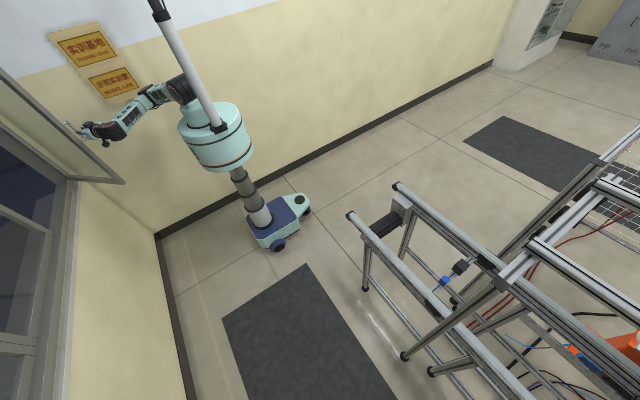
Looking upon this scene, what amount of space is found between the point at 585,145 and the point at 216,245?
155.28 inches

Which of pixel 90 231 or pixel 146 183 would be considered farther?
pixel 146 183

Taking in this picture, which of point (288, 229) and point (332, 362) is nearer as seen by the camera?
point (332, 362)

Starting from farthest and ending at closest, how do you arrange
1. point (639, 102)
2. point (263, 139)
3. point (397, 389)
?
point (639, 102) > point (263, 139) > point (397, 389)

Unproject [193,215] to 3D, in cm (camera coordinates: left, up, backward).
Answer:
(129.5, -15.9, -244.1)

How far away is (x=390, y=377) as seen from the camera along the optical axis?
4.949 feet

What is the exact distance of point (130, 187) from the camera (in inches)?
76.59

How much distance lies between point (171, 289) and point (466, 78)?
4659mm

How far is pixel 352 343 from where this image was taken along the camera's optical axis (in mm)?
1645

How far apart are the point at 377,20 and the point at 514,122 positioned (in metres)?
2.06

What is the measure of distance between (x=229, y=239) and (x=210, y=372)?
3.458ft

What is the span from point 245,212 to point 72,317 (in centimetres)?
154.4

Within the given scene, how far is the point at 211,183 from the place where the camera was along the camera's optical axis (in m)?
2.34

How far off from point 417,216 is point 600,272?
5.212 ft

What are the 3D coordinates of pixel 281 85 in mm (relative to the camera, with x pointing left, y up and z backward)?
(341, 1015, -2115)

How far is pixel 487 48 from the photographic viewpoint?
347.5 centimetres

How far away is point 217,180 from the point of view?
2353 mm

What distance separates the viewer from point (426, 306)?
3.447 feet

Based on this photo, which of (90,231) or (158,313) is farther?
(158,313)

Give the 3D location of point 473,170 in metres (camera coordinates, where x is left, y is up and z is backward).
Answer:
(-1.604, 0.308, -2.493)

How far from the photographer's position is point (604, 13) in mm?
3603

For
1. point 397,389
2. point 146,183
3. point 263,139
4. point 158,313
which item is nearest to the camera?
point 397,389

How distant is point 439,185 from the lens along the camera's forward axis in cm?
242.2
